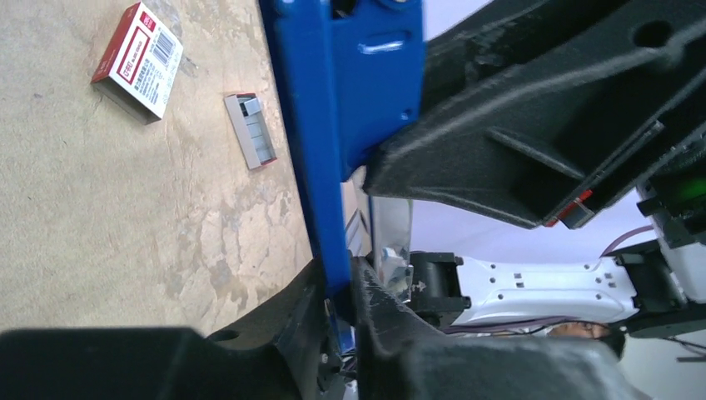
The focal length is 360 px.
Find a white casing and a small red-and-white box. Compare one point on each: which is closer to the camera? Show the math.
White casing: at (518, 292), depth ≈ 37.8 cm
Small red-and-white box: at (136, 72), depth ≈ 21.0 cm
Depths: 21.0 < 37.8
Closer: small red-and-white box
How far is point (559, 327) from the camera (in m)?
0.40
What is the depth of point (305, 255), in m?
0.41
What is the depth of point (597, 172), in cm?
11.3
